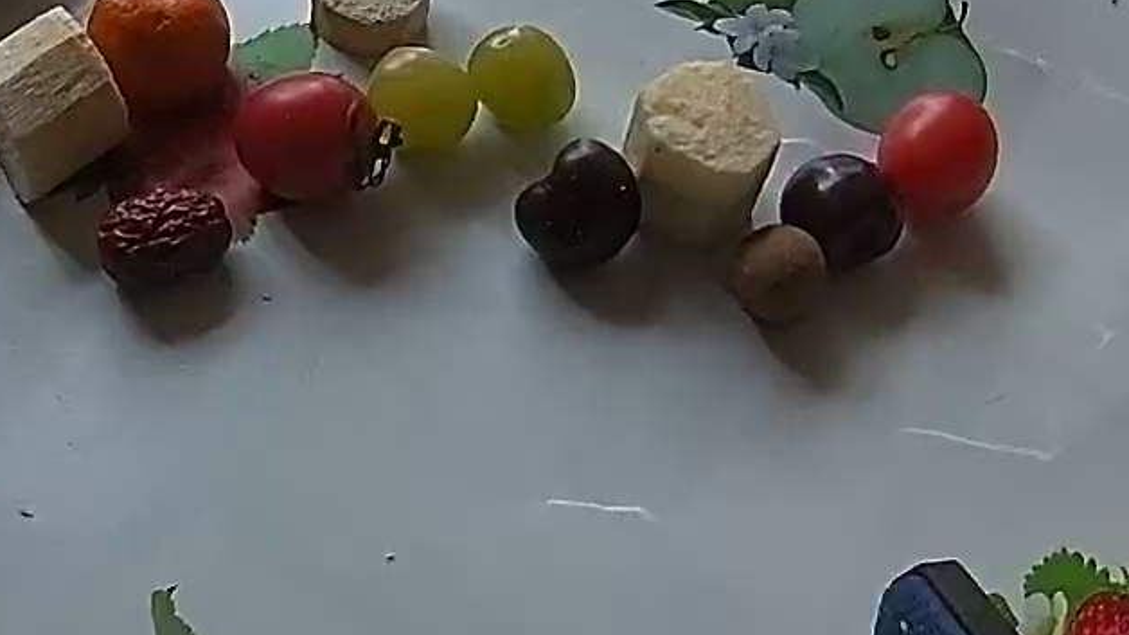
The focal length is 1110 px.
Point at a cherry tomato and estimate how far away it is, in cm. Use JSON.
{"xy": [306, 132], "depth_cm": 24.1}
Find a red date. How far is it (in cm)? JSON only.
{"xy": [162, 240], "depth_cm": 23.4}
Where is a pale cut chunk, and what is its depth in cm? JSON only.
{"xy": [45, 101], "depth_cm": 23.9}
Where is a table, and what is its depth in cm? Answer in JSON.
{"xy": [563, 452], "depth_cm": 22.1}
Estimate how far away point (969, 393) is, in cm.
22.4
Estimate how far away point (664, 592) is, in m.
0.203
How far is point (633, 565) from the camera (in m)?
0.206
